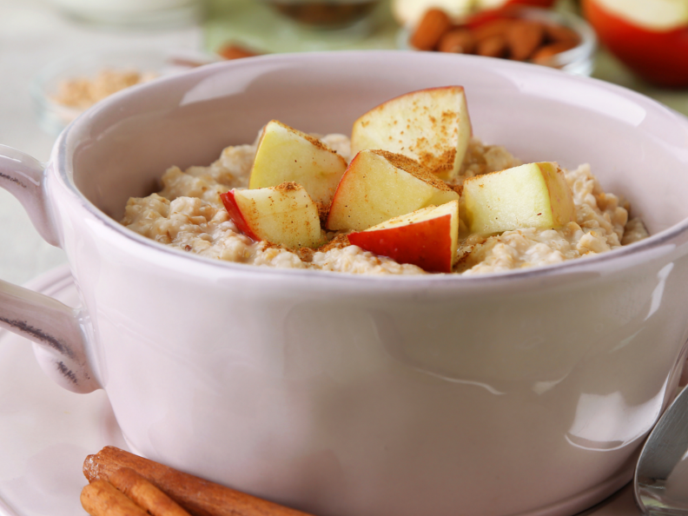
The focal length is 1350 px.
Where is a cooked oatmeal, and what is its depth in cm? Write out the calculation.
Position in the image: (499, 252)
Endpoints: (126, 213), (645, 230)
Apparent size = √((645 - 126)² + (230 - 213)²) = 519 px
True size ≈ 10.5 cm
Distance = focal length · true size / apparent size = 1350 · 10.5 / 519 = 27.3 cm
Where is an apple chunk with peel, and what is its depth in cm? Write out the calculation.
Position in the image: (383, 190)
Endpoints: (330, 206), (442, 181)
Apparent size = √((442 - 330)² + (206 - 181)²) = 115 px
True size ≈ 2.4 cm
Distance = focal length · true size / apparent size = 1350 · 2.4 / 115 = 28.2 cm
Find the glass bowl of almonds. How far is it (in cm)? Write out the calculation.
Position in the image: (510, 36)
Endpoints: (405, 29), (595, 43)
Apparent size = √((595 - 405)² + (43 - 29)²) = 191 px
True size ≈ 6.9 cm
Distance = focal length · true size / apparent size = 1350 · 6.9 / 191 = 48.8 cm
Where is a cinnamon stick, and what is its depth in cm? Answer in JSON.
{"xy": [227, 508], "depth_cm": 24.1}
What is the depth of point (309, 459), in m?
0.240
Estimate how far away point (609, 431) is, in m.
0.249
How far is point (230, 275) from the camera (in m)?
0.224
